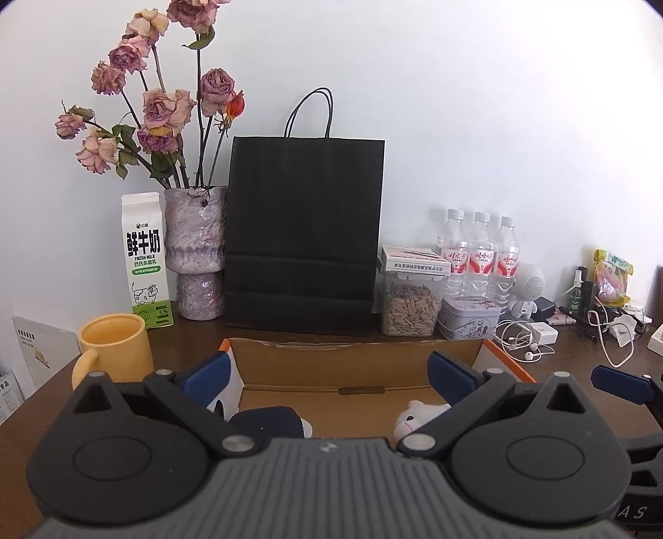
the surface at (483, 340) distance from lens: 14.4 in
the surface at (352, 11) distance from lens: 18.6 in
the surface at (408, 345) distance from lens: 14.1 in
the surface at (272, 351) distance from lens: 13.6 in
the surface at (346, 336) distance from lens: 20.6 in
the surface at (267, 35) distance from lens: 19.2 in
